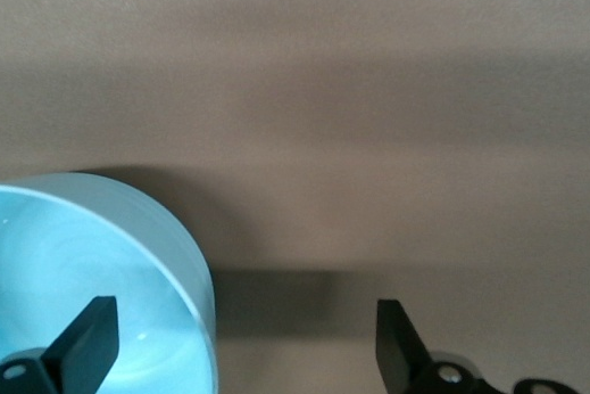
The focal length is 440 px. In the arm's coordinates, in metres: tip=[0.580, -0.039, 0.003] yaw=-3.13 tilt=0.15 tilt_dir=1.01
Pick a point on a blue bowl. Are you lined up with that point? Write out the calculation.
Blue bowl: pixel (13, 257)
Going straight down, the gripper lands at: (253, 298)
Error right in the picture ≈ -0.096 m
Error up in the picture ≈ 0.015 m
Picture right, in the arm's axes = (cos(yaw), sin(yaw)) = (cos(-3.13), sin(-3.13)) = (-1.000, -0.012)
Picture up, in the arm's axes = (-sin(yaw), cos(yaw)) = (0.012, -1.000)
Move = error right × picture right + error up × picture up = -0.096 × (-1.000, -0.012) + 0.015 × (0.012, -1.000) = (0.096, -0.014) m
New position = tip + move = (0.580, -0.039) + (0.096, -0.014) = (0.676, -0.053) m
Length of the move = √(0.096² + (-0.014)²) = 0.097 m
Lined up (within 0.02 m)? 0.097 ≥ 0.02, so no
